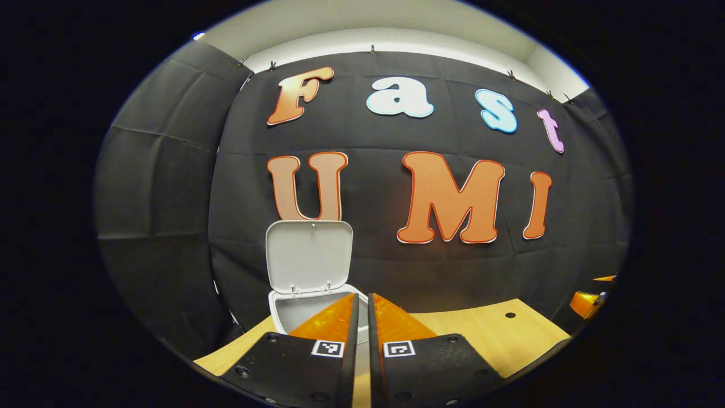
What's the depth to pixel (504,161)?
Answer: The range from the camera to pixel (504,161) is 49.7 centimeters.
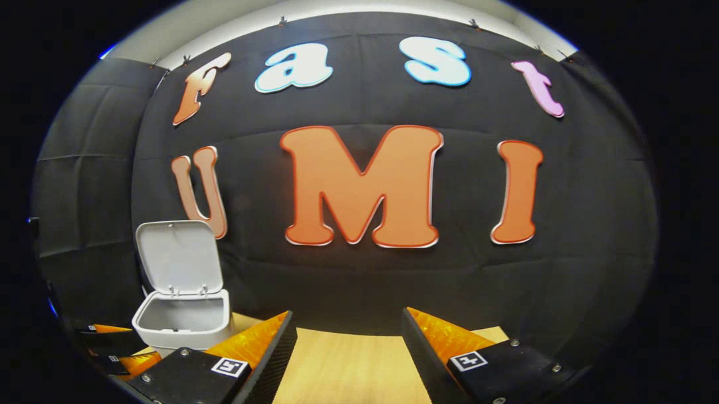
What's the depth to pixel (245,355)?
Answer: The range from the camera to pixel (245,355) is 6.6 centimeters.
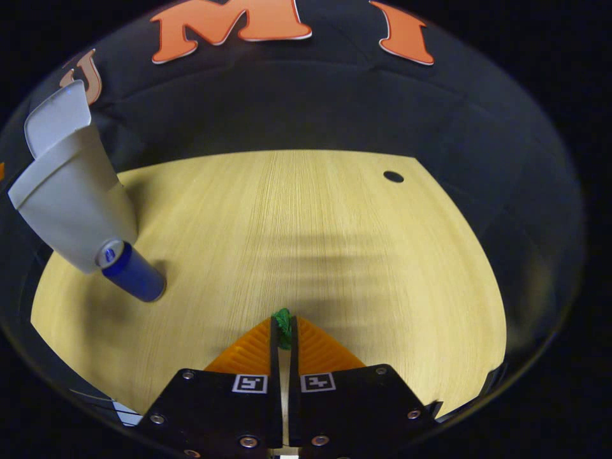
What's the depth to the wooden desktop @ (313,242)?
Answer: The range from the camera to the wooden desktop @ (313,242) is 27.0 centimeters.
